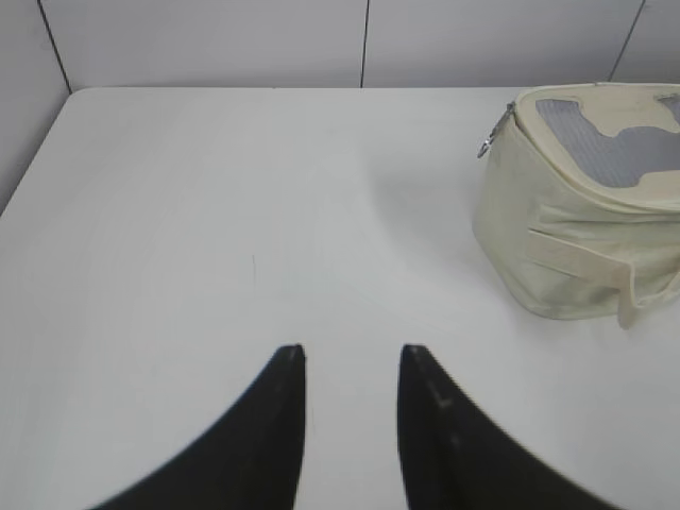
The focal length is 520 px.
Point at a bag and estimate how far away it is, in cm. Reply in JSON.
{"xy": [574, 234], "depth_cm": 35.8}
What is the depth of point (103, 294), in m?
0.41
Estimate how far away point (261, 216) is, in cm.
48.1
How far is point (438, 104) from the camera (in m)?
0.64
